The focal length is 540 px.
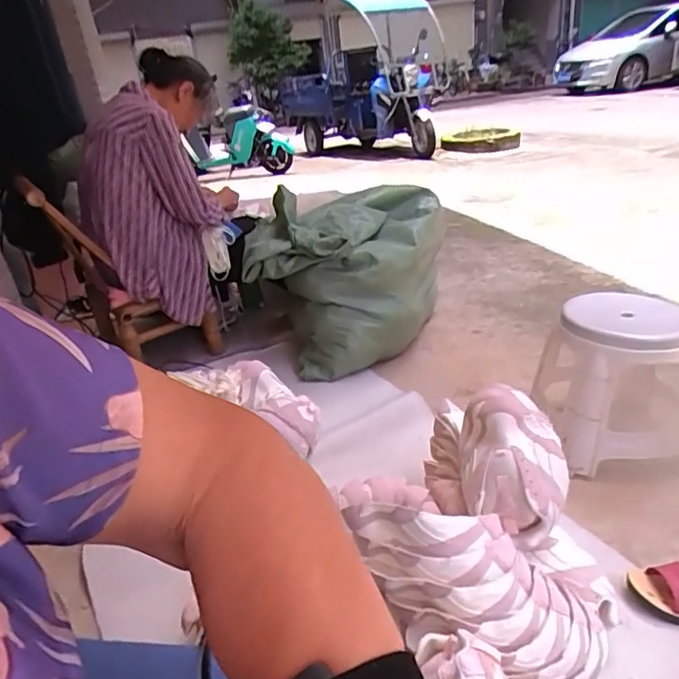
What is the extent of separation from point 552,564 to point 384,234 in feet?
3.153

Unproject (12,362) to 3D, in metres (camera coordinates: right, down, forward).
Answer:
(-0.118, 0.008, 0.193)

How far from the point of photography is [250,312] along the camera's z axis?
197.3 centimetres

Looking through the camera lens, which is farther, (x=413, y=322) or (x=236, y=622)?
(x=413, y=322)

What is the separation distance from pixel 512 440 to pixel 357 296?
690 mm

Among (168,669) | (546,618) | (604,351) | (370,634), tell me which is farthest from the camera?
(604,351)

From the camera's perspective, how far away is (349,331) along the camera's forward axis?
4.533 ft

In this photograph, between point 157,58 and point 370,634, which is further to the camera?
point 157,58

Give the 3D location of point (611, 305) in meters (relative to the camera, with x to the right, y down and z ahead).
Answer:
(0.561, -0.070, 1.106)

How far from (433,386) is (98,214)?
1032 mm

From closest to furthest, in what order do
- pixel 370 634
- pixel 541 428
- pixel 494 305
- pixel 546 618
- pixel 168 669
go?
pixel 370 634 < pixel 168 669 < pixel 546 618 < pixel 541 428 < pixel 494 305

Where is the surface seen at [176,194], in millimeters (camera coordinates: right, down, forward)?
(-420, -375, 1387)

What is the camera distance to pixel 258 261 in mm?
1352

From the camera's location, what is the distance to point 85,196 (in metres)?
1.459

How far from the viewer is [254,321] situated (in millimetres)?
1975

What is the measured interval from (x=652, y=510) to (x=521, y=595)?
520 millimetres

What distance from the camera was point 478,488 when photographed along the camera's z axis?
76.8cm

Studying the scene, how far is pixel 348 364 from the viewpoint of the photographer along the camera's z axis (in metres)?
1.505

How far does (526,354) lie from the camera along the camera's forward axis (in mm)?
1558

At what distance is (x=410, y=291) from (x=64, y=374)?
1.259 meters

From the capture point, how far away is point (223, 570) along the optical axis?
22.6 centimetres

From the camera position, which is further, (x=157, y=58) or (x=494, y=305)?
(x=494, y=305)

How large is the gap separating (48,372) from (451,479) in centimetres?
80.3
